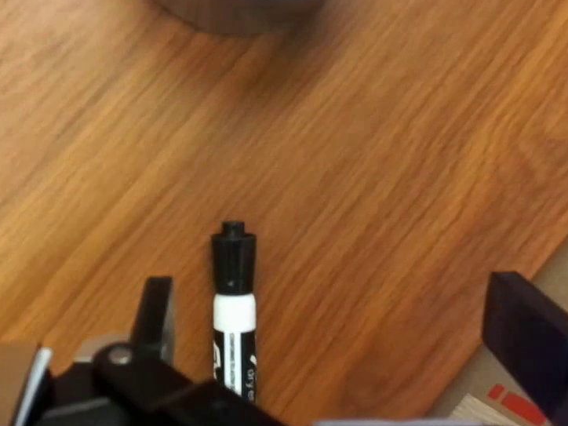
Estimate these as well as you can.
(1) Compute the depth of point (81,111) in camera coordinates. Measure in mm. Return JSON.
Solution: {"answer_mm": 216}
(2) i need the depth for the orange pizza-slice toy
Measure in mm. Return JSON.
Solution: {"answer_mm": null}
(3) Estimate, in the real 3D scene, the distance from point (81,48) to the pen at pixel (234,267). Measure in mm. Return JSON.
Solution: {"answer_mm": 102}
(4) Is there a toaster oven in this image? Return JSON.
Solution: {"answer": false}
